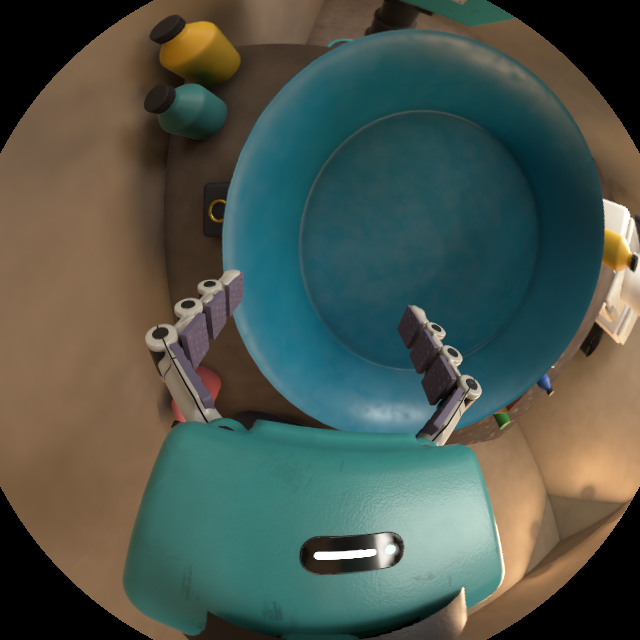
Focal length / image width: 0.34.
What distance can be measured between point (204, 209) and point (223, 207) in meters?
0.038

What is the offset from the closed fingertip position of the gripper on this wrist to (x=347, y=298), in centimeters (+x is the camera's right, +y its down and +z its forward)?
(5.0, -2.9, 27.6)

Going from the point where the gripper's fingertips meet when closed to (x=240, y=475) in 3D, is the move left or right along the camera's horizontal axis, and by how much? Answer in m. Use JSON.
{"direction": "left", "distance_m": 0.019}

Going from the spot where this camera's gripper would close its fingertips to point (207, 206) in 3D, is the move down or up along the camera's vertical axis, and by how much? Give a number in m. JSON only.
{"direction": "up", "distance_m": 0.176}

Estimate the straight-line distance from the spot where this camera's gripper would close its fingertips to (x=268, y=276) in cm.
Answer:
17.7

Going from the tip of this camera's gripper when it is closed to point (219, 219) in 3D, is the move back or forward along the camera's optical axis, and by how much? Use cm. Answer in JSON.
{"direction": "forward", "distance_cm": 15.7}

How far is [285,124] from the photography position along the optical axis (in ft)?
0.504

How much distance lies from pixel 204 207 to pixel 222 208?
3.6cm

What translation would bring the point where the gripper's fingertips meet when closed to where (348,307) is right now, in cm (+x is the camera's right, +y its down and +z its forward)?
(5.4, -1.2, 28.7)

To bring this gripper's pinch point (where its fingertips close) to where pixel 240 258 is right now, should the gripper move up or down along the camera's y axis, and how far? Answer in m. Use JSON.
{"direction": "up", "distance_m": 0.055}

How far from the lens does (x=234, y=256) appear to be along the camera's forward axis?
0.706 feet

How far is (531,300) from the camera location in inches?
14.77

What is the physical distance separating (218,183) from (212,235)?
3.59 inches

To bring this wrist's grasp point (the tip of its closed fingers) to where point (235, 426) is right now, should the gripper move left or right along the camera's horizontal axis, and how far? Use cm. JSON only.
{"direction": "left", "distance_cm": 2.7}

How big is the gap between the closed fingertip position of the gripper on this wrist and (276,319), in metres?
0.195

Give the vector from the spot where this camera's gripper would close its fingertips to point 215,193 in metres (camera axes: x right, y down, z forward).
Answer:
(-0.174, -0.193, 0.135)

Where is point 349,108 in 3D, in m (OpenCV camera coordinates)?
(0.039, -0.282, 0.190)

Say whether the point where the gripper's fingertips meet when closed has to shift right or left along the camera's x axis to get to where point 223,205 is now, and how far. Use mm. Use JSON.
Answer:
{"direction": "left", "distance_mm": 161}

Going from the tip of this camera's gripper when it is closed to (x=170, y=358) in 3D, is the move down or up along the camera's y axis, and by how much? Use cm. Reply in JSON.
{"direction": "down", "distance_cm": 2.7}

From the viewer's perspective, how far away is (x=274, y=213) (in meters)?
0.263
